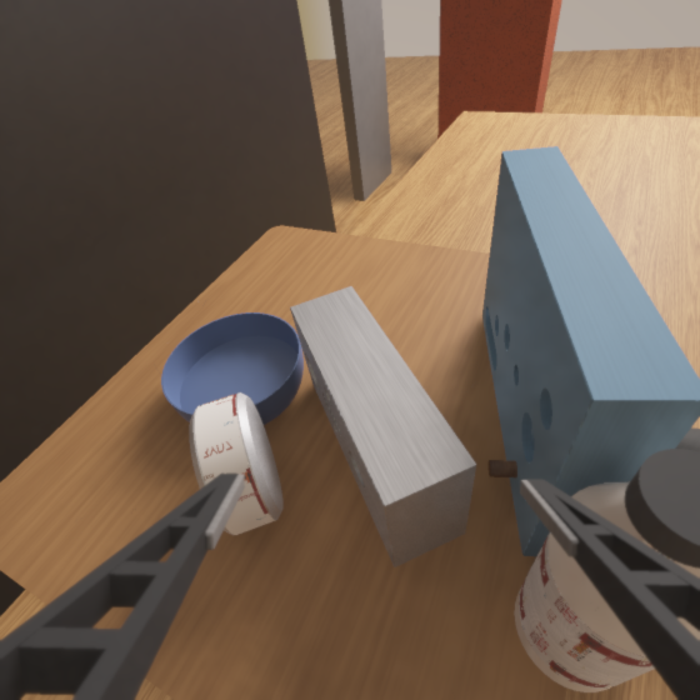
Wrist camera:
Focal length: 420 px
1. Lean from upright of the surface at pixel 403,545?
Approximately 0 deg
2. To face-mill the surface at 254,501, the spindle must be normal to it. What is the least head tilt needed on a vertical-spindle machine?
Approximately 71 deg
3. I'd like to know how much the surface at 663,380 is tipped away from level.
Approximately 0 deg
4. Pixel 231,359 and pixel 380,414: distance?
Approximately 207 millimeters
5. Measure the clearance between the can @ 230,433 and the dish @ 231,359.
Approximately 6 millimeters
